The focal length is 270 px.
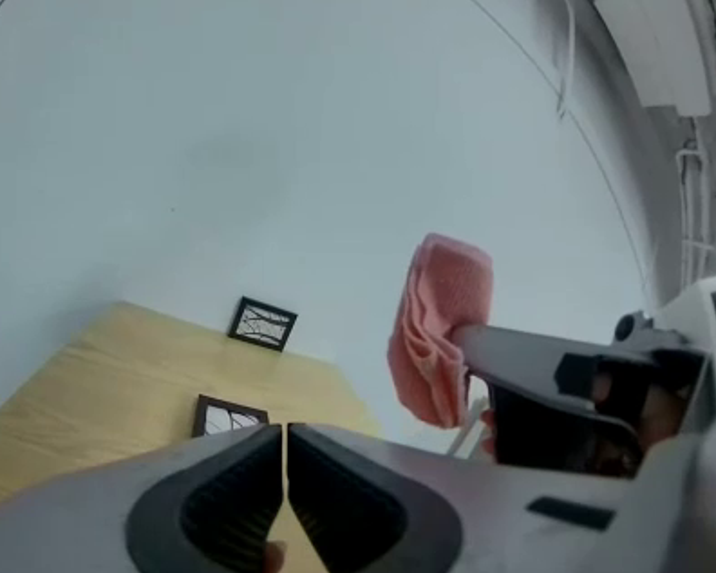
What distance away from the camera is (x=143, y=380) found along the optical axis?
304 millimetres

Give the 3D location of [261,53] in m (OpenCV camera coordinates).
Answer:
(-0.193, -0.566, 0.507)

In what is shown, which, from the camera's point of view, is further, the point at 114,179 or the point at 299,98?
the point at 299,98

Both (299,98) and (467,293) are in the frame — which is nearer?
(467,293)

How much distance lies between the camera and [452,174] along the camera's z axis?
822 millimetres

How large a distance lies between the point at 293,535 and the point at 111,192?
0.701 metres

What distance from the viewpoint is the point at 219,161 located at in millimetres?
523

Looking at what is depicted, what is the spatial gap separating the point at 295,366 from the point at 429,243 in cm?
55.3

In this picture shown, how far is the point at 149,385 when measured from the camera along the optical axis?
0.989ft

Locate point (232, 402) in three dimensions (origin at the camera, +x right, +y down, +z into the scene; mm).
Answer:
(-191, 188, 380)

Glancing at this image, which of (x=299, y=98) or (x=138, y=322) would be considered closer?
(x=138, y=322)

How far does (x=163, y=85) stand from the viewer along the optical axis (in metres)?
0.422

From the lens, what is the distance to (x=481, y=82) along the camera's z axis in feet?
2.692

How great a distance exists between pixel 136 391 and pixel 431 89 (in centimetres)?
101.4

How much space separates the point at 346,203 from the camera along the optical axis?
0.682 m

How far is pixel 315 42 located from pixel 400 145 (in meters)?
0.351

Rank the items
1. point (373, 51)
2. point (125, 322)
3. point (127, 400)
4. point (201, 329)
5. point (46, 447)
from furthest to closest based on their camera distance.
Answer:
point (373, 51) → point (201, 329) → point (125, 322) → point (127, 400) → point (46, 447)

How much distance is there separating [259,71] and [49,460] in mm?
792

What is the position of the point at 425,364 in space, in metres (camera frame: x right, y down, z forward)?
(0.036, 0.040, 0.143)

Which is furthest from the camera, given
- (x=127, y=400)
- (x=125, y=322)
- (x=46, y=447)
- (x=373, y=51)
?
(x=373, y=51)

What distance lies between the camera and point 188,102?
459 millimetres

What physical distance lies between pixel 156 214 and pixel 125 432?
0.471m

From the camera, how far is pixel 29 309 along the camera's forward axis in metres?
0.353
